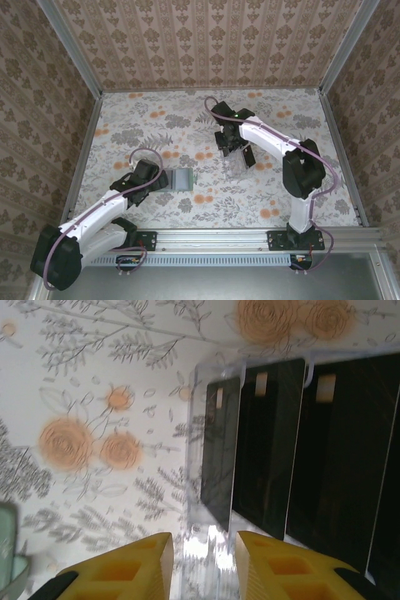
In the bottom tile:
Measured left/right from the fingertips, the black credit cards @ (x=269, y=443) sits 32 millimeters right.
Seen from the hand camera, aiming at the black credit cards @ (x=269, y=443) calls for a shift up.
